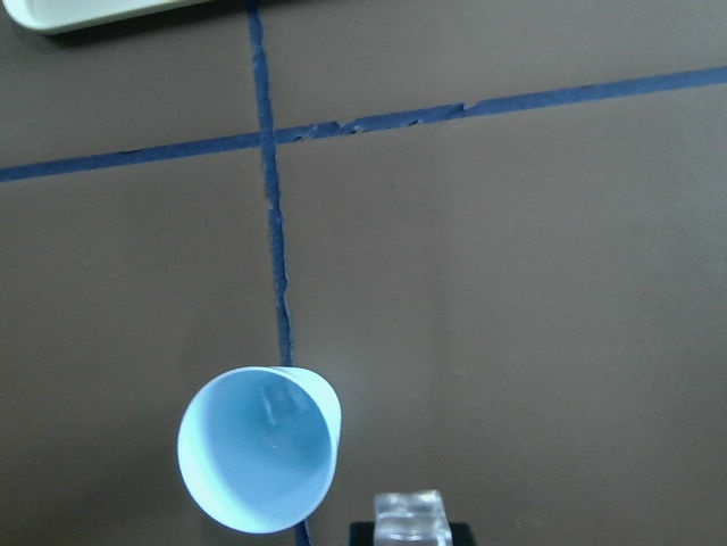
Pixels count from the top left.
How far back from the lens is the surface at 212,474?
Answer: About 27.3 cm.
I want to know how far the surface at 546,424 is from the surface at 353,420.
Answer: About 11.7 cm.
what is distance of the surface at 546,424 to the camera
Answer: About 31.5 cm.
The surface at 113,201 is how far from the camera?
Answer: About 35.5 cm.
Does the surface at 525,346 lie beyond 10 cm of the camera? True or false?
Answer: True.
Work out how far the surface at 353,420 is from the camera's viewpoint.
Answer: About 32.8 cm.
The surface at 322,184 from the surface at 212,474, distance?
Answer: About 18.2 cm.
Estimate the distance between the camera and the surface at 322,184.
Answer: About 33.9 cm.
